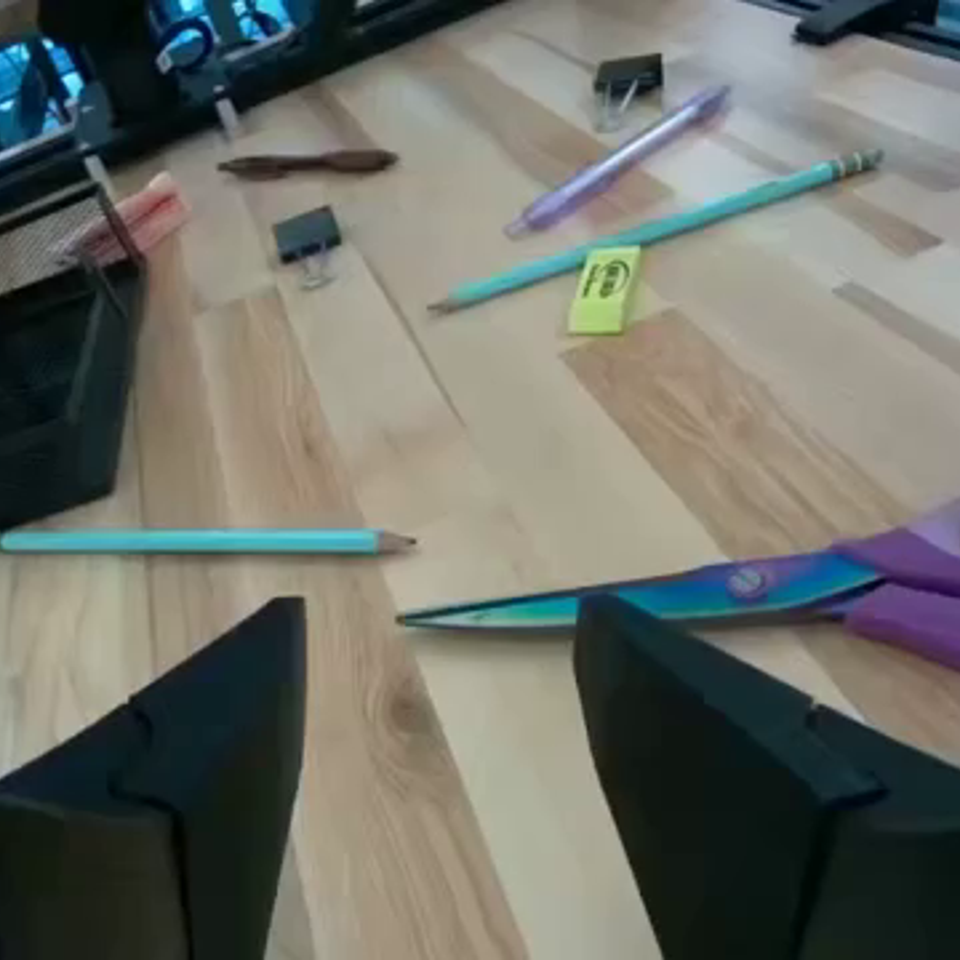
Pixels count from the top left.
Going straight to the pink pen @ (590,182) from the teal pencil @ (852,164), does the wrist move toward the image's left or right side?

Left.

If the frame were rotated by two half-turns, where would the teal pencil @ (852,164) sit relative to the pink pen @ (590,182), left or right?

Right.

